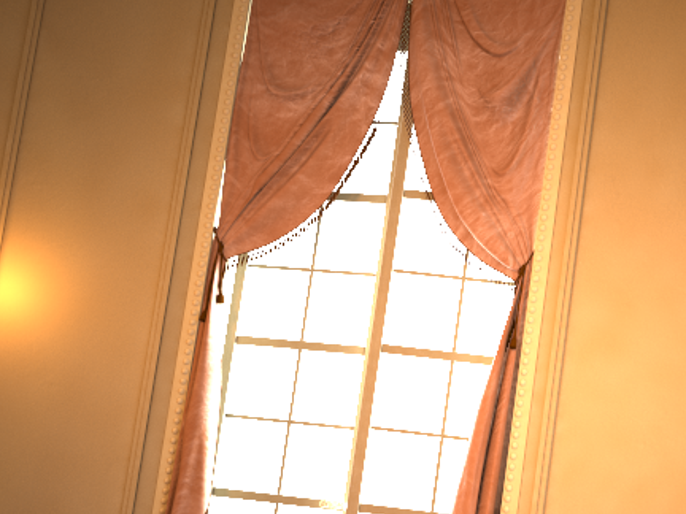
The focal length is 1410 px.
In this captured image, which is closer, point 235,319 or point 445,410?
point 445,410

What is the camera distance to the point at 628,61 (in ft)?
17.0

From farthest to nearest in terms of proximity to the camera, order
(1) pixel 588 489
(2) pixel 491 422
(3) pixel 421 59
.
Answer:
(3) pixel 421 59 > (2) pixel 491 422 > (1) pixel 588 489

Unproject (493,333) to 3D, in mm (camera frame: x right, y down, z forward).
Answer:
(575, 294, 5415)

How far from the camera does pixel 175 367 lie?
220 inches

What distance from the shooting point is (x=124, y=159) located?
5786mm

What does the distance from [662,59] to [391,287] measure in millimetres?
1354

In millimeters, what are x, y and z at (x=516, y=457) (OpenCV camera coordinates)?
(620, 720, 5009)

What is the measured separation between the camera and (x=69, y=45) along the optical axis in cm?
589

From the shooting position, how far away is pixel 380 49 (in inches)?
224

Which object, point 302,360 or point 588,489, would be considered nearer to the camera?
point 588,489

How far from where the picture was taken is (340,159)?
5.63 m

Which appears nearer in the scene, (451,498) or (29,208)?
(451,498)

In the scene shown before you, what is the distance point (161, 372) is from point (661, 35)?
2.29 meters

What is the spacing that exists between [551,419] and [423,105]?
137 centimetres

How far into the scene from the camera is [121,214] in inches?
226

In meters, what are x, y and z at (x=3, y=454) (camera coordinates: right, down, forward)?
(-1.28, 0.76, 5.55)

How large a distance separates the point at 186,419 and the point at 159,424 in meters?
0.19

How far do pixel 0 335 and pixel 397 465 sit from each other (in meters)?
1.60

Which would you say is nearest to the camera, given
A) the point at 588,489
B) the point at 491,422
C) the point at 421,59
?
the point at 588,489

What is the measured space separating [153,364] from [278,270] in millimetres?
650

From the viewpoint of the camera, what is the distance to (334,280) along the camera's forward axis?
18.8ft

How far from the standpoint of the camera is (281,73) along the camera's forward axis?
5.76 metres
